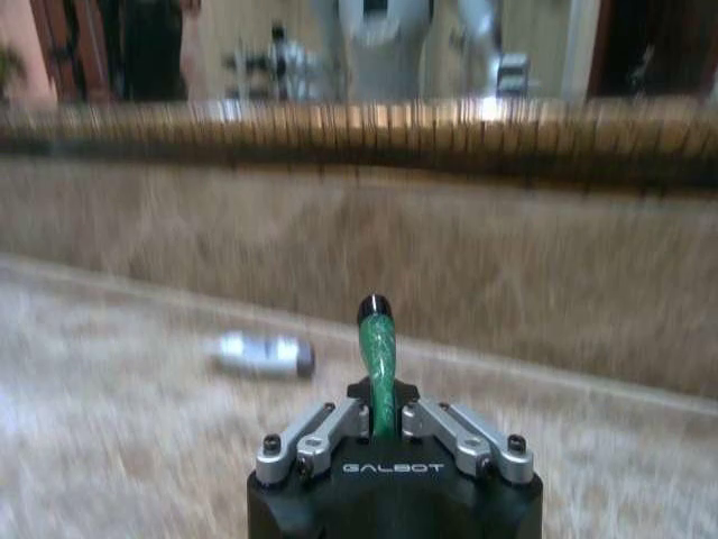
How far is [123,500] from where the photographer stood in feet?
0.821

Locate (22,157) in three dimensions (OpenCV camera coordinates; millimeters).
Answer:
(-487, -128, 522)

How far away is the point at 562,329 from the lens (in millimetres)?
322

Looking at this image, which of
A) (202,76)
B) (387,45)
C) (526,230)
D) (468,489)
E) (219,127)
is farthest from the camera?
(202,76)

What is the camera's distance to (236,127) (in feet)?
1.218

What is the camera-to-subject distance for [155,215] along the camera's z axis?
46.1 centimetres

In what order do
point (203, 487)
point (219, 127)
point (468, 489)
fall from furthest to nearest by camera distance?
point (219, 127)
point (203, 487)
point (468, 489)

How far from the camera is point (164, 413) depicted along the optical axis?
1.037 ft

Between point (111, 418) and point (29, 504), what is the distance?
70mm

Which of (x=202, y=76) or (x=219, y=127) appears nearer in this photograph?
(x=219, y=127)

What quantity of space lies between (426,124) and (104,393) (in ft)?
1.135

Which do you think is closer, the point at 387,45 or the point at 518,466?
the point at 518,466

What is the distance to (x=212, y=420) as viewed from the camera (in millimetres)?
309

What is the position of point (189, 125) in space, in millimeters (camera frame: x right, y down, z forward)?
(-186, -122, 391)

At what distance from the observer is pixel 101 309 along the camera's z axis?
0.467 metres

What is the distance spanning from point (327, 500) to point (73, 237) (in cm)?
59.2

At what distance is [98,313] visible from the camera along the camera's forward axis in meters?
0.457

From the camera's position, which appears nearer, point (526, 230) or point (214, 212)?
point (526, 230)

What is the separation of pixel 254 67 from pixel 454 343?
88.7cm

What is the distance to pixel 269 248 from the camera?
0.412 metres

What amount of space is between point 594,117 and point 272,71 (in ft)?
3.142

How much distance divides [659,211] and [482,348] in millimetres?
161

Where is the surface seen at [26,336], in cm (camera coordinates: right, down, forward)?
(-38.9, 5.2, 42.1)
